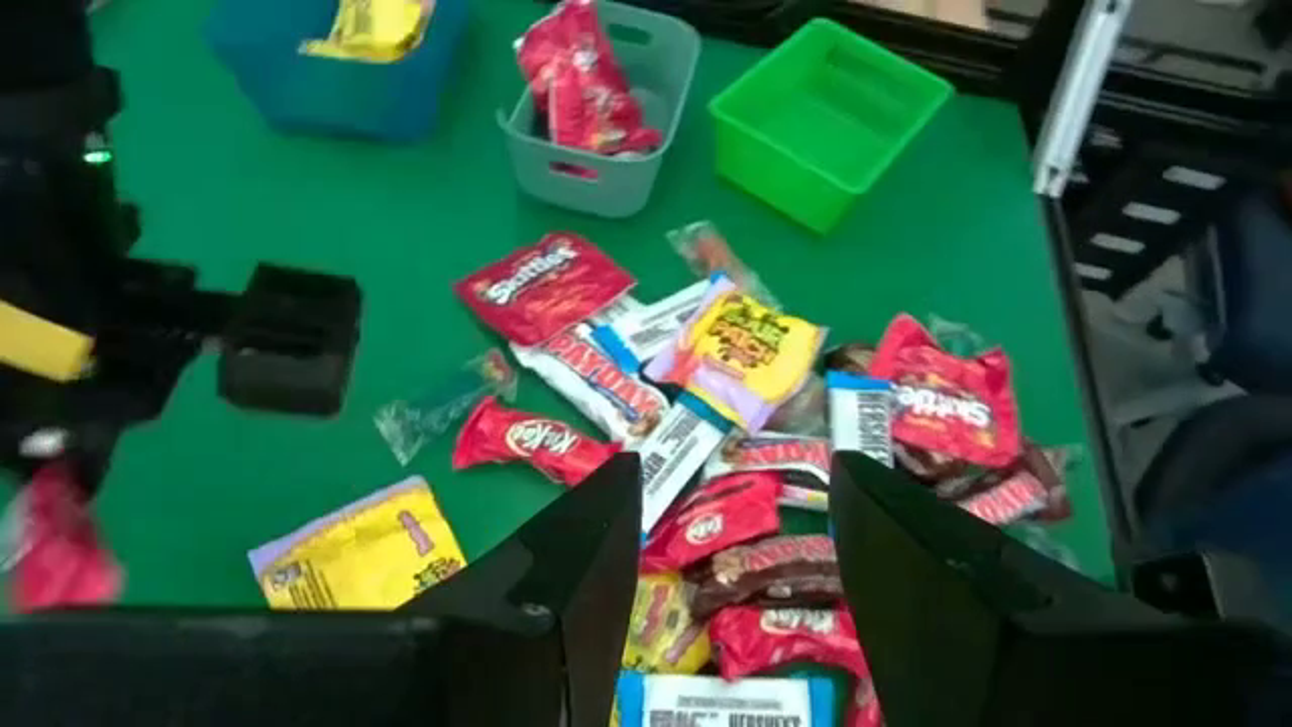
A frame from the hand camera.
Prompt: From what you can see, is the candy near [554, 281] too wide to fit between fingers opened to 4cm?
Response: yes

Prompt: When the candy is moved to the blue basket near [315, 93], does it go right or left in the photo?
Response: left

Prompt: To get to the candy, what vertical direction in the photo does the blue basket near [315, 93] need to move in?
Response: down

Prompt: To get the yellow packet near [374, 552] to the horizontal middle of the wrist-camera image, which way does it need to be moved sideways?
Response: right

